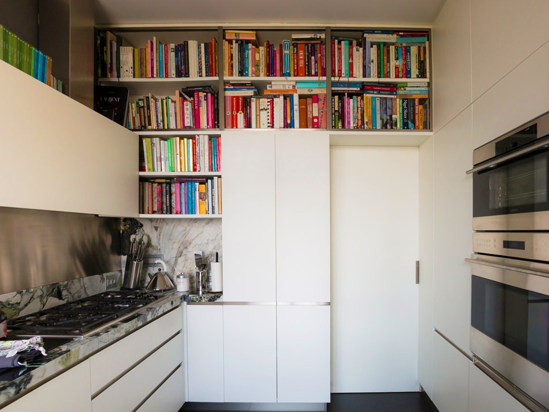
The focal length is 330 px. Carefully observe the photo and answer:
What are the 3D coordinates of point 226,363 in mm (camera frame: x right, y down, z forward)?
(-353, 1176, 2480)

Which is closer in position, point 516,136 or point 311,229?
point 516,136

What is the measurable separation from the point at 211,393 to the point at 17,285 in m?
1.49

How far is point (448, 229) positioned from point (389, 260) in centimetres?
79

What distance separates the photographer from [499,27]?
1535mm

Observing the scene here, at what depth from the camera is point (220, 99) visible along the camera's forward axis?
255cm

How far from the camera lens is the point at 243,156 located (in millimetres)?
2511

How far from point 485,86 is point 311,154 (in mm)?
1171

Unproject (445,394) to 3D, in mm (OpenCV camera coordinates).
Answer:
(1147, 1265, 2177)

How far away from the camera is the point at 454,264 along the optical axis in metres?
2.04

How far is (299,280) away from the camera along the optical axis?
2470mm

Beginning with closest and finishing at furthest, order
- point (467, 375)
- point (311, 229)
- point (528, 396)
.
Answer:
point (528, 396) < point (467, 375) < point (311, 229)

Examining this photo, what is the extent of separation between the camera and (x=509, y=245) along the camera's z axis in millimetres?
1400

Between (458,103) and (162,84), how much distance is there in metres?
2.17

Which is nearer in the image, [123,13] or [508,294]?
[508,294]

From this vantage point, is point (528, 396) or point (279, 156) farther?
point (279, 156)

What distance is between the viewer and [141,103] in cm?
269

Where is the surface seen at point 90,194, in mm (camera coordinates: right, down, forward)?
(-1104, -69, 2017)

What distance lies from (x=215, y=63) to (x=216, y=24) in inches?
11.8

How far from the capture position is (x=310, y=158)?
2.48 m

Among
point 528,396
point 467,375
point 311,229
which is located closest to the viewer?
point 528,396

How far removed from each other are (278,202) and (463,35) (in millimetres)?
1571

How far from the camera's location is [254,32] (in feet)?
8.30
